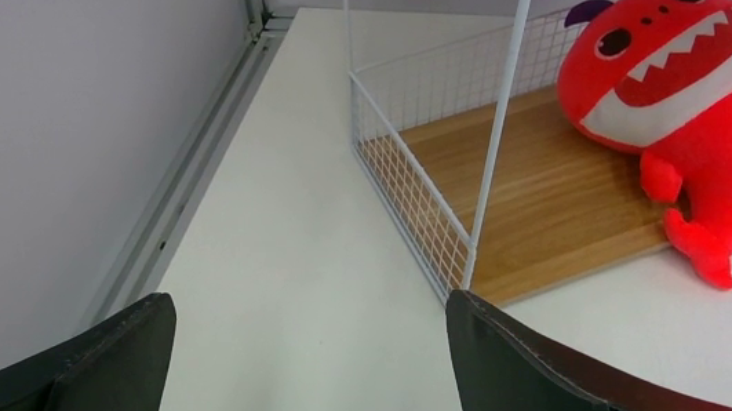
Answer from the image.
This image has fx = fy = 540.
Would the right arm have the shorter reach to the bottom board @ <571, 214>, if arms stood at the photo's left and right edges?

Yes.

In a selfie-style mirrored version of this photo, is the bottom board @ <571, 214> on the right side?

No.

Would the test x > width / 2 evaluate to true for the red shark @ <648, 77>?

Yes.

